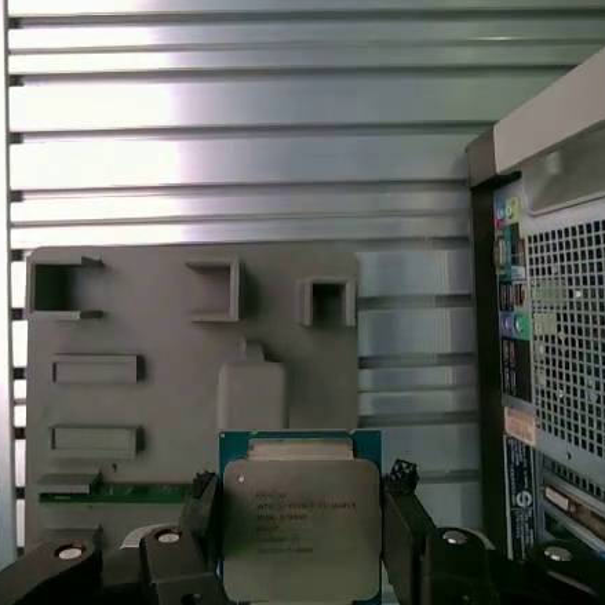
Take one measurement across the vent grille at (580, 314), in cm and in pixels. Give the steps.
Actual size ≈ 11.0 cm
Edges: (576, 224), (588, 450)
Apparent size = √((588 - 576)² + (450 - 224)²) = 226 px
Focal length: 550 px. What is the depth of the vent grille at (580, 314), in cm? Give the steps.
Distance = focal length · actual size / apparent size = 550 · 11.0 / 226 = 26.8 cm
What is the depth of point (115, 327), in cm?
36.1
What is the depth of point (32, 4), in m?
0.373
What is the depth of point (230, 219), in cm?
37.1
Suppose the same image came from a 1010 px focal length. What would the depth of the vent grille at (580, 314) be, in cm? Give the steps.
Distance = focal length · actual size / apparent size = 1010 · 11.0 / 226 = 49.2 cm
